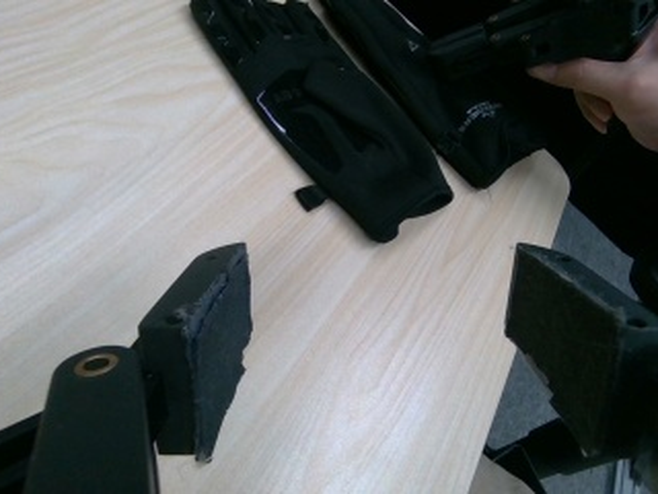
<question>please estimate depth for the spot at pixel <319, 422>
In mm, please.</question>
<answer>196 millimeters.</answer>
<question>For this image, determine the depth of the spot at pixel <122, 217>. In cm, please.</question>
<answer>20.1 centimeters.</answer>
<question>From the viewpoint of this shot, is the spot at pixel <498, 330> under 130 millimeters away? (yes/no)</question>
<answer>No.</answer>
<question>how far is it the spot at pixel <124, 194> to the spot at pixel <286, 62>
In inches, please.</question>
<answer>5.2 inches.</answer>
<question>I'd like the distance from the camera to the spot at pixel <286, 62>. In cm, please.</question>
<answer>27.7 centimeters.</answer>
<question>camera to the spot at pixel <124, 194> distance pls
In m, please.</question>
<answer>0.206 meters.</answer>
